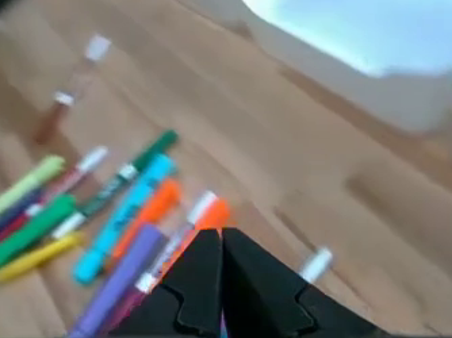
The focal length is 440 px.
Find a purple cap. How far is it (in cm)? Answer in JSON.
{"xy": [150, 237], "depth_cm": 32.9}
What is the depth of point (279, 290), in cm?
7.2
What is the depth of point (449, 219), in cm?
26.7
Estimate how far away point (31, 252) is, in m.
0.377
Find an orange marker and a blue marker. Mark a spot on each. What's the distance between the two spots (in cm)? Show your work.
Orange marker: at (163, 203), depth ≈ 34.6 cm
Blue marker: at (163, 168), depth ≈ 36.1 cm
Offset in the image plane ≈ 2.8 cm
Depth offset = 36.1 - 34.6 = 1.5 cm
Total distance = √(offset in the image plane² + depth offset²) = √(2.8² + 1.5²) = 3.2 cm
